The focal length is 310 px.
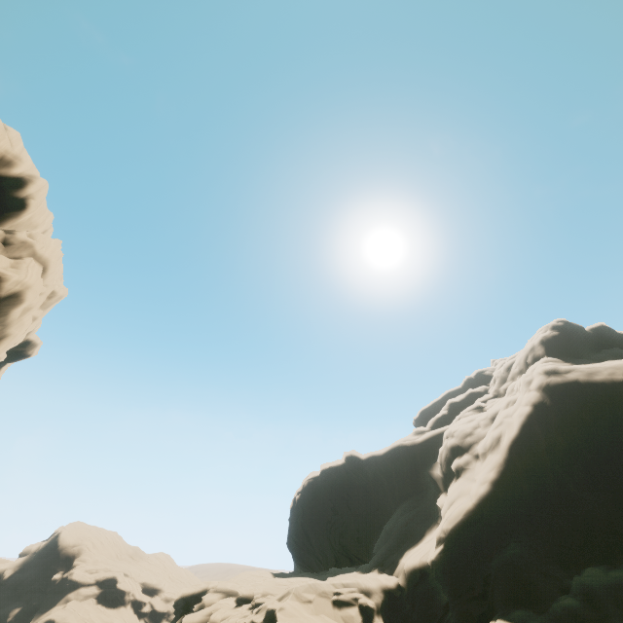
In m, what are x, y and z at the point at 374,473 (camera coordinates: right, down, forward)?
(7.89, 20.37, 39.16)

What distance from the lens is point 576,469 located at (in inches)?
804

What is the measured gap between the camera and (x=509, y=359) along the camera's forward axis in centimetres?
4269

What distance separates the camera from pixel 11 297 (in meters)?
22.6

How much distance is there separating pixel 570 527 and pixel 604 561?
2057 millimetres

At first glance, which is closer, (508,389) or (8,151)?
(8,151)

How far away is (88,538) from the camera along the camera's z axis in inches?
2916

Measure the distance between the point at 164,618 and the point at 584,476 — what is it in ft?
277

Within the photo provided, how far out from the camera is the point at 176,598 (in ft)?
97.0

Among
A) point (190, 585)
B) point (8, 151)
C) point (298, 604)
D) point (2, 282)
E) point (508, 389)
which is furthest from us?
point (190, 585)

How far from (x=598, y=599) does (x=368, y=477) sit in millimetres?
26716

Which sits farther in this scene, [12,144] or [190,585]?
[190,585]

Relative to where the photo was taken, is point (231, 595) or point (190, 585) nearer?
point (231, 595)

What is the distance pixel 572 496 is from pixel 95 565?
299 ft

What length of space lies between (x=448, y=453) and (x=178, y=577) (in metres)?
86.8

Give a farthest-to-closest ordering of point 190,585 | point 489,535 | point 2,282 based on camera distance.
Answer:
point 190,585, point 2,282, point 489,535

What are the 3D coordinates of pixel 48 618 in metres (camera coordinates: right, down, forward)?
(-46.73, 54.50, 55.28)

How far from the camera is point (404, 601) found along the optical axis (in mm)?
21359

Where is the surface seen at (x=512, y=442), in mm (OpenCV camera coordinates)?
(14852, 9674, 23016)

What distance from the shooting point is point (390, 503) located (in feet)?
121

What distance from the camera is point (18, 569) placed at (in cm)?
6869

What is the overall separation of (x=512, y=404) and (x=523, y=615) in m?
16.8

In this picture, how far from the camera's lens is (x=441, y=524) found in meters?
21.8
